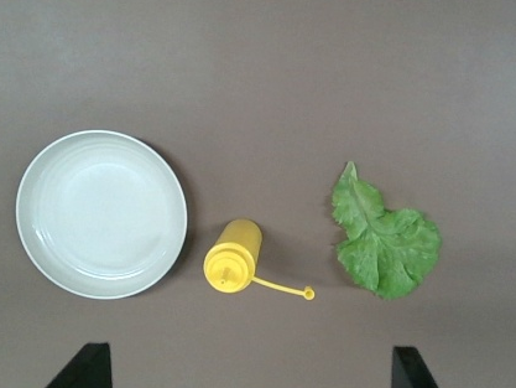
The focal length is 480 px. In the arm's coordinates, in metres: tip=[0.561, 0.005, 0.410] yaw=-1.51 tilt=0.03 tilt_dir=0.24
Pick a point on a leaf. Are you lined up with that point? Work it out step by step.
Leaf: pixel (387, 254)
Going straight down, the gripper lands at: (277, 204)
Error right in the image ≈ 0.130 m
Error up in the image ≈ -0.058 m
Image right, in the arm's axes = (cos(yaw), sin(yaw)) = (cos(-1.51), sin(-1.51)) = (0.061, -0.998)
Image up, in the arm's axes = (-sin(yaw), cos(yaw)) = (0.998, 0.061)
Move = error right × image right + error up × image up = 0.130 × (0.061, -0.998) + (-0.058) × (0.998, 0.061) = (-0.050, -0.133) m
Goal = tip + move = (0.561, 0.005) + (-0.050, -0.133) = (0.511, -0.128) m
Distance to move = √((-0.050)² + (-0.133)²) = 0.142 m
Lined up (within 0.02 m)? 0.142 ≥ 0.02, so no
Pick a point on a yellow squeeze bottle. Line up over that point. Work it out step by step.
Yellow squeeze bottle: pixel (230, 260)
Going straight down, the gripper lands at: (277, 204)
Error right in the image ≈ -0.039 m
Error up in the image ≈ -0.030 m
Image right, in the arm's axes = (cos(yaw), sin(yaw)) = (cos(-1.51), sin(-1.51)) = (0.061, -0.998)
Image up, in the arm's axes = (-sin(yaw), cos(yaw)) = (0.998, 0.061)
Move = error right × image right + error up × image up = -0.039 × (0.061, -0.998) + (-0.030) × (0.998, 0.061) = (-0.032, 0.037) m
Goal = tip + move = (0.561, 0.005) + (-0.032, 0.037) = (0.529, 0.042) m
Distance to move = √((-0.032)² + 0.037²) = 0.049 m
Lined up already (within 0.02 m)? 0.049 ≥ 0.02, so no
